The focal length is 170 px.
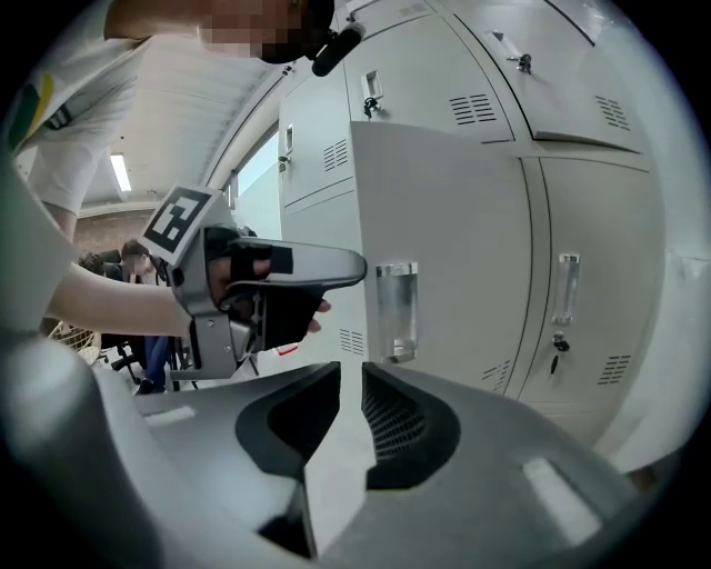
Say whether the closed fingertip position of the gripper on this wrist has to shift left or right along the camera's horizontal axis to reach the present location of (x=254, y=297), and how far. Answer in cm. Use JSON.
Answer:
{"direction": "left", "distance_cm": 9.5}

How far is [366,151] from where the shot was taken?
0.933ft

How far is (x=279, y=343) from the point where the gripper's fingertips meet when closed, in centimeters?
8.9

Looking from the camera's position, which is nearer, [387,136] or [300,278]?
[300,278]

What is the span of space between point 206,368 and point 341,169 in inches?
15.57

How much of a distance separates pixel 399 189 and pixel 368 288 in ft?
0.646

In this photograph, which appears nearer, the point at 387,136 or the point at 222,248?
the point at 222,248

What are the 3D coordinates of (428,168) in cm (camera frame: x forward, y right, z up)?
(23.2, 12.2, 18.6)

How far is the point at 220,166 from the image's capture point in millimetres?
2013

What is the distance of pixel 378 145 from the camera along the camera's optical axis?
0.267 meters

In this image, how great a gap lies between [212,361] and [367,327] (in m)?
0.299

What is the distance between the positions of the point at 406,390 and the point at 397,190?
0.296m

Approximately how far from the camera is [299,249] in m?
0.116

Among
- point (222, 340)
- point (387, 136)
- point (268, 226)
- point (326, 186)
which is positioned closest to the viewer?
point (222, 340)

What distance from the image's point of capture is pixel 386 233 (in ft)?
0.981

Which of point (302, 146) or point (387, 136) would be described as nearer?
point (387, 136)

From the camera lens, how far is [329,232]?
37.5cm

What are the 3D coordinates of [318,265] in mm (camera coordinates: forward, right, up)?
(121, -26, 12)

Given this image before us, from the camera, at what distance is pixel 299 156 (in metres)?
0.386

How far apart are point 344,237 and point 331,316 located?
198mm

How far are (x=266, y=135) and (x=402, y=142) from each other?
8.198 feet

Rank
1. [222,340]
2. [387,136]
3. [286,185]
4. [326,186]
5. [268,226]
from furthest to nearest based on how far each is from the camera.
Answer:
[268,226] > [286,185] > [326,186] > [387,136] > [222,340]

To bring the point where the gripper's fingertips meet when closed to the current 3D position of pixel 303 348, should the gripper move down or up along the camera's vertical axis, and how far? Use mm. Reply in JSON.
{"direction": "down", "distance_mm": 168}

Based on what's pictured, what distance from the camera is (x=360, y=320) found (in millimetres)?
368

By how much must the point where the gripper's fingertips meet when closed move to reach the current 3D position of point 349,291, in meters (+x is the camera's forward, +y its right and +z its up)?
(0.265, -0.003, 0.031)

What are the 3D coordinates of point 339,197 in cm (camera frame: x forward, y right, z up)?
(34.1, -3.2, 18.4)

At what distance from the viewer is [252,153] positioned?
191.4 centimetres
